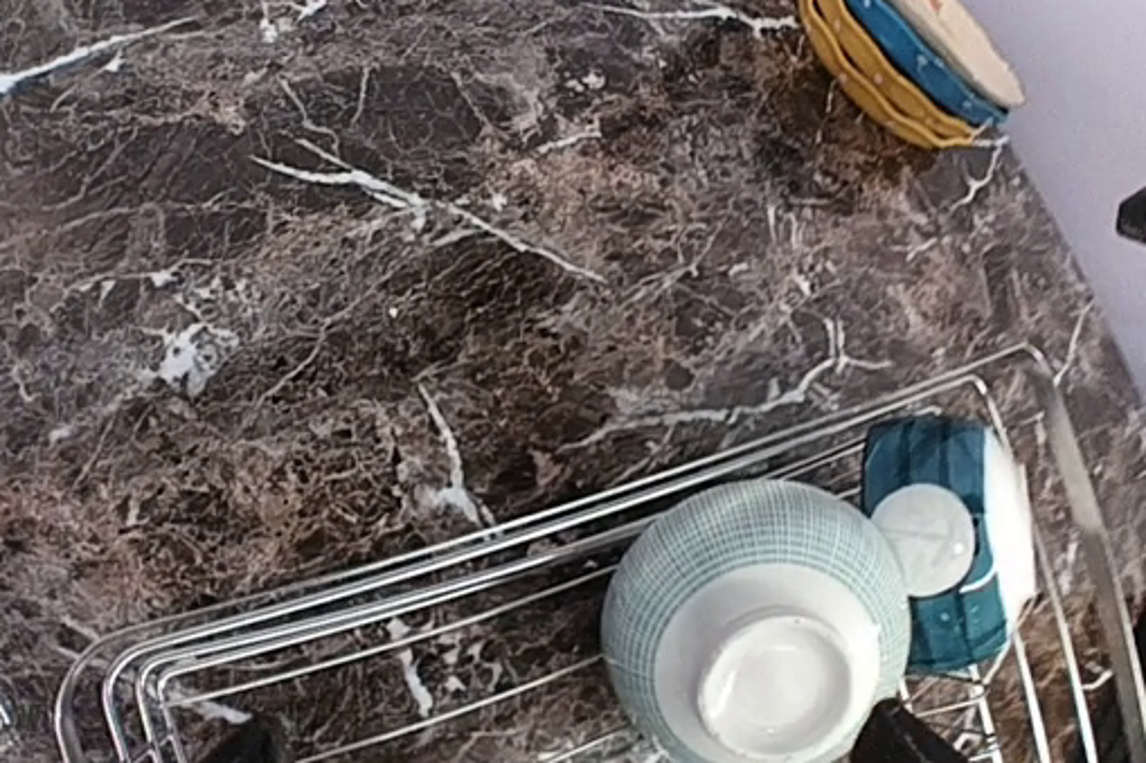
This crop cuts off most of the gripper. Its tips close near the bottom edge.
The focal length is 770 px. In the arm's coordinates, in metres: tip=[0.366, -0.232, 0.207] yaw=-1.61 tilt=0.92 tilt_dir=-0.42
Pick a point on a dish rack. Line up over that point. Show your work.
Dish rack: at (431, 676)
Spot straight below the gripper: (344, 698)
Error right in the picture ≈ 0.033 m
Error up in the picture ≈ 0.010 m
Picture right, in the arm's axes = (cos(yaw), sin(yaw)) = (cos(-1.61), sin(-1.61)) = (-0.039, -0.999)
Picture up, in the arm's axes = (-sin(yaw), cos(yaw)) = (0.999, -0.039)
Move = error right × picture right + error up × picture up = 0.033 × (-0.039, -0.999) + 0.010 × (0.999, -0.039) = (0.009, -0.033) m
Goal = tip + move = (0.366, -0.232) + (0.009, -0.033) = (0.375, -0.265) m
Length of the move = √(0.009² + (-0.033)²) = 0.034 m
Lined up already (within 0.02 m)? 0.034 ≥ 0.02, so no
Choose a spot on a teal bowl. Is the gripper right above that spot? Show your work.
Teal bowl: at (755, 604)
Spot straight below the gripper: (344, 698)
Error right in the picture ≈ 0.100 m
Error up in the picture ≈ 0.029 m
Picture right, in the arm's axes = (cos(yaw), sin(yaw)) = (cos(-1.61), sin(-1.61)) = (-0.039, -0.999)
Picture up, in the arm's axes = (-sin(yaw), cos(yaw)) = (0.999, -0.039)
Move = error right × picture right + error up × picture up = 0.100 × (-0.039, -0.999) + 0.029 × (0.999, -0.039) = (0.025, -0.101) m
Goal = tip + move = (0.366, -0.232) + (0.025, -0.101) = (0.391, -0.333) m
Length of the move = √(0.025² + (-0.101)²) = 0.104 m
Lined up (within 0.02 m)? 0.104 ≥ 0.02, so no
